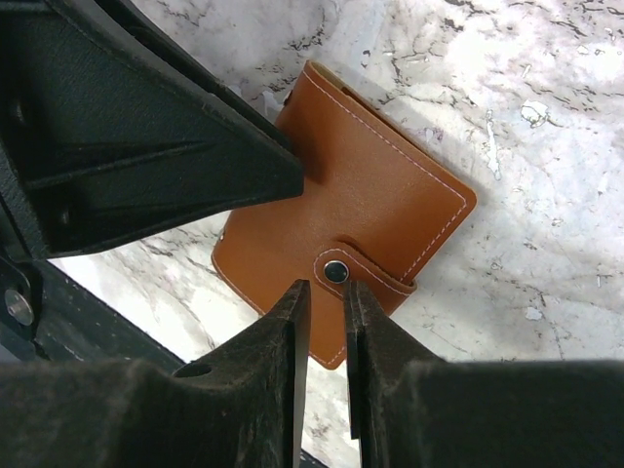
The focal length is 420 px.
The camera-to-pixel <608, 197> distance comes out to 12.7 centimeters.
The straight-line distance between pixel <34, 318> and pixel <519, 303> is 34.0 centimeters.
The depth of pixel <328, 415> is 22.5 centimeters.
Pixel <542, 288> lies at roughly 14.7 centimeters from the camera.
